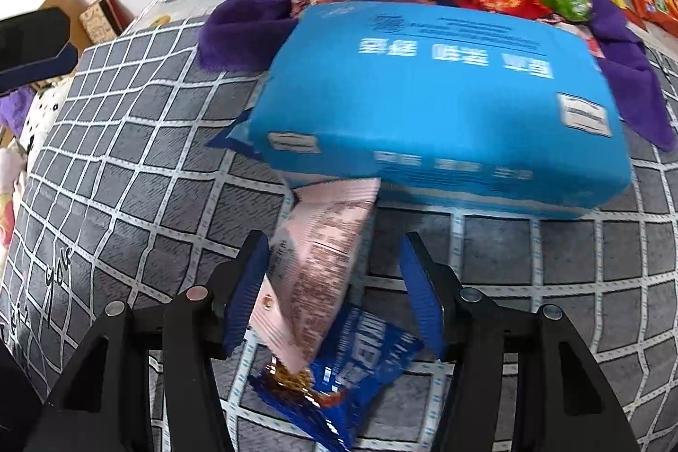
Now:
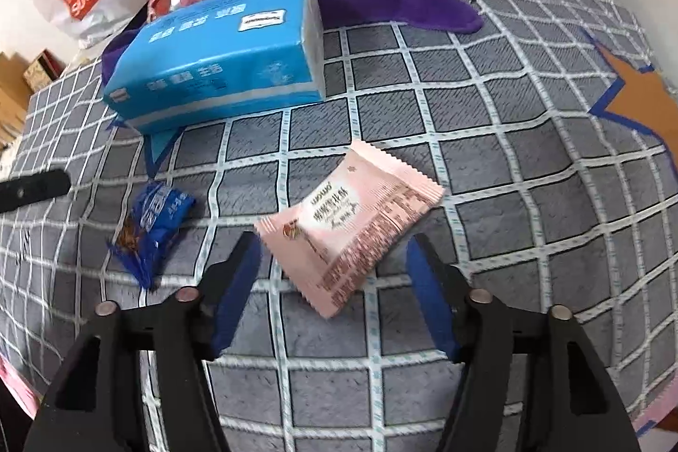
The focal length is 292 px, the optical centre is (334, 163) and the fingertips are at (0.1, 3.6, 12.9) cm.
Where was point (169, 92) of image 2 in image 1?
[409, 171]
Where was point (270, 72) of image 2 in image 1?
[576, 196]
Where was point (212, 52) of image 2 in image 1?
[532, 150]
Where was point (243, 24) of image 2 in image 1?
[567, 112]
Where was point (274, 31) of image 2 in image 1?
[607, 147]
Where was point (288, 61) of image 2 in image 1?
[602, 194]
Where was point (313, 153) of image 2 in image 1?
[564, 291]
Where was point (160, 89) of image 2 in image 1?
[399, 164]
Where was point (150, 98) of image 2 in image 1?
[361, 165]
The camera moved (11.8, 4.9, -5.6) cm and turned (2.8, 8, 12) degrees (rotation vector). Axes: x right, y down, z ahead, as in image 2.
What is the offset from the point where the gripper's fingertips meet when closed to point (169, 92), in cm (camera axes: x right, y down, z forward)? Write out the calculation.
In image 1: (409, 171)
Lens distortion: too large to triangulate
Depth by eye ≈ 16.0 cm
Right of the camera ≈ -10.5 cm
Down from the camera ≈ -4.5 cm
Offset = (right, down, depth) - fingertips = (-10.5, -4.5, 16.0) - (0.1, 3.6, 12.9) = (-10.6, -8.1, 3.1) cm
Is that point where the fingertips would close? no
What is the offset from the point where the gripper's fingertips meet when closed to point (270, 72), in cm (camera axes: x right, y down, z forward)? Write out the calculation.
In image 1: (576, 196)
Lens distortion: too large to triangulate
Depth by eye ≈ 15.4 cm
Right of the camera ≈ -3.5 cm
Down from the camera ≈ -5.0 cm
Offset = (right, down, depth) - fingertips = (-3.5, -5.0, 15.4) - (0.1, 3.6, 12.9) = (-3.6, -8.6, 2.5) cm
Is that point where the fingertips would close? no
